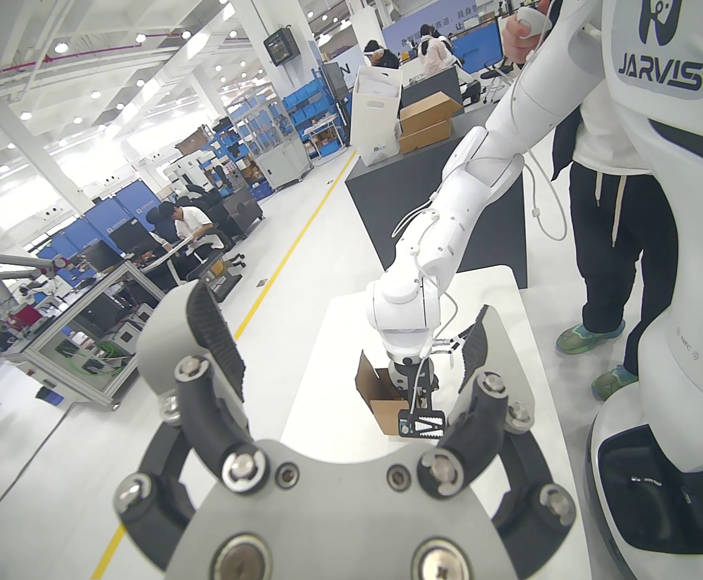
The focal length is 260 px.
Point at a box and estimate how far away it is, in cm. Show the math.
Location: (435, 107)
Endpoints: (401, 123), (454, 100)
Size in pixels = sqrt((454 - 401)^2 + (123 - 100)^2) = 58 px
Real size: about 21.9 cm
Distance = focal length * real size / size in pixels = 260 * 21.9 / 58 = 98.2 cm
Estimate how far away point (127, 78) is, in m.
5.657
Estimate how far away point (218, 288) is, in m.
3.114
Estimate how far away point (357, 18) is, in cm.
554.4
